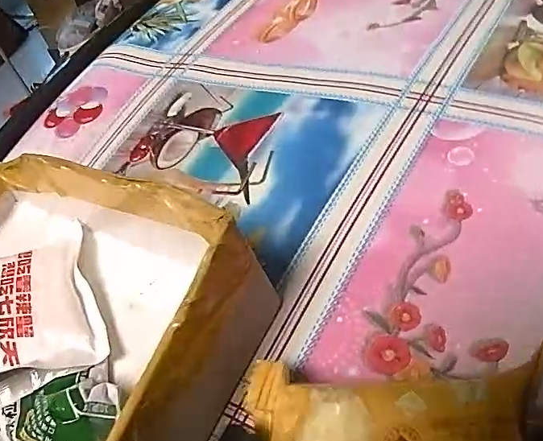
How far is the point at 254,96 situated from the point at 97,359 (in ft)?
0.47

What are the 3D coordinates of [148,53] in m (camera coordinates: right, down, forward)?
(-0.083, -0.108, 0.303)

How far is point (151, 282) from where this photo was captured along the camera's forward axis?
18.2 centimetres

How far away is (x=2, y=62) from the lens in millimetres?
3147

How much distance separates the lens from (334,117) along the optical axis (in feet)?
0.69

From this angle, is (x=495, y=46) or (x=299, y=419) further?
(x=495, y=46)

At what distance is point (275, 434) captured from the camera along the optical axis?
4.27 inches

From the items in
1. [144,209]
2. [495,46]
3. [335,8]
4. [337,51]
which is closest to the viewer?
[144,209]

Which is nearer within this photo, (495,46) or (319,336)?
(319,336)

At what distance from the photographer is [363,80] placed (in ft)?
0.73

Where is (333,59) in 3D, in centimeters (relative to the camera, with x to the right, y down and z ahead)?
(2.8, -8.2, 24.2)

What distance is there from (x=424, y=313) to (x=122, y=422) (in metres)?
0.09

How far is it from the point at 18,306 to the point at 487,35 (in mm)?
242

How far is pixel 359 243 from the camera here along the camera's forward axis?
0.540ft

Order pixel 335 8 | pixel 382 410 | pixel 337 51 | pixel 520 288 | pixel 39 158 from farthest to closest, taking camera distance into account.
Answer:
pixel 335 8 → pixel 337 51 → pixel 39 158 → pixel 520 288 → pixel 382 410

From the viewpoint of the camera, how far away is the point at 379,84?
0.712ft

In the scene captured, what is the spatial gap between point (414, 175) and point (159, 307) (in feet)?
0.34

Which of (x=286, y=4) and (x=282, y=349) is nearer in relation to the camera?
(x=282, y=349)

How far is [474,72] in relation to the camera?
205 mm

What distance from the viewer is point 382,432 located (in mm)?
94

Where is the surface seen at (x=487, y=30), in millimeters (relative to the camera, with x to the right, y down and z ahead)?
(103, -102, 225)

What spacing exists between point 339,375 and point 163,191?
0.243 ft

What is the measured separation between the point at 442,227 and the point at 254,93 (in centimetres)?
12.5
